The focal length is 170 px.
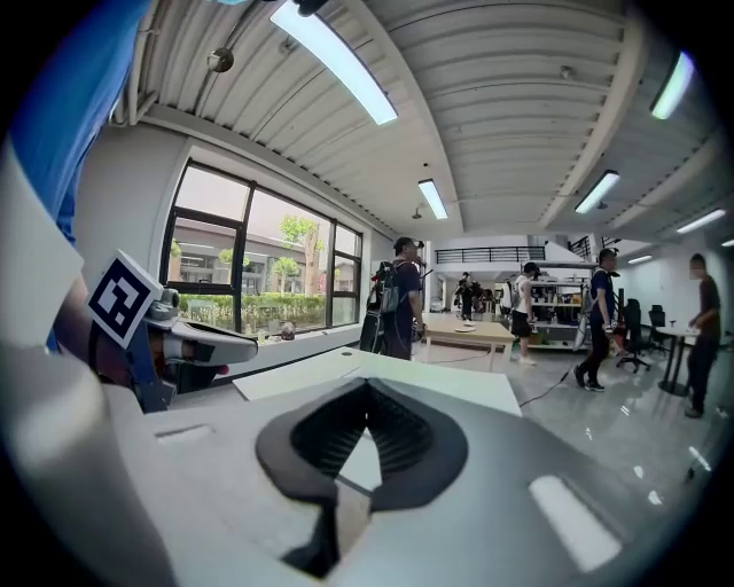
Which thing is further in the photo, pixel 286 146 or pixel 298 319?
pixel 298 319

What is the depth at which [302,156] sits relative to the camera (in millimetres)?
1927

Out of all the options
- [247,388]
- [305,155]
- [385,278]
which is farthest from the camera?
[305,155]

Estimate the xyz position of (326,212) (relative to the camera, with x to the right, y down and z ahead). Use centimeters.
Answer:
(-79.8, -158.8, 310.5)

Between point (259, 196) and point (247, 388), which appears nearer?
point (247, 388)

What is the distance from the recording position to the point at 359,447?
10.84 inches

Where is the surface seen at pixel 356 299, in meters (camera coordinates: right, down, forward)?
(-0.278, 0.117, 4.122)

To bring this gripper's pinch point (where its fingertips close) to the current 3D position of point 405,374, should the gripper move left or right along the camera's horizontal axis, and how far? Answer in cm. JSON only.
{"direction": "right", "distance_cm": 15.2}

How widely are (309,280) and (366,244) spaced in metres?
1.723

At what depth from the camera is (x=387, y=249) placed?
183.78 inches

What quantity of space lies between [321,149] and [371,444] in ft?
9.026

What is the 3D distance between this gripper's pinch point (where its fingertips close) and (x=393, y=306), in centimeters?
131.1

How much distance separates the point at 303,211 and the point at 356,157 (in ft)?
4.485

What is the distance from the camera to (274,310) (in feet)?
8.352

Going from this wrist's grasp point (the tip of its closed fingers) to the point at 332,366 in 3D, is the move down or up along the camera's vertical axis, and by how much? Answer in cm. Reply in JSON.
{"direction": "down", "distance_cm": 24.7}

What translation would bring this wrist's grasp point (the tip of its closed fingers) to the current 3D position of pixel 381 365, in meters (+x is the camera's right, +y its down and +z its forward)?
(0.066, 0.253, 0.614)

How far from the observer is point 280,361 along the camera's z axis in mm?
2238

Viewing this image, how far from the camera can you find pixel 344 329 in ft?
11.298

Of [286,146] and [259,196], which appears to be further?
[259,196]

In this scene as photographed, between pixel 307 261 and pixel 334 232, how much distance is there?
34.10 inches

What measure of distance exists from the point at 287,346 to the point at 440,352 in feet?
9.356

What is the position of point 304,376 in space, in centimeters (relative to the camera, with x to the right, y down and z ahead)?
(-23.0, 29.8, 57.6)

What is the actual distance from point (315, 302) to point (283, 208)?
1770 mm

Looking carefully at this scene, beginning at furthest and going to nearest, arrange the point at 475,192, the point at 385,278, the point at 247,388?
1. the point at 475,192
2. the point at 385,278
3. the point at 247,388

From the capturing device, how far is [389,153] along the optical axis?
188.5 cm

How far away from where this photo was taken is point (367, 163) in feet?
6.910

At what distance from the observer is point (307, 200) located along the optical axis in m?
2.630
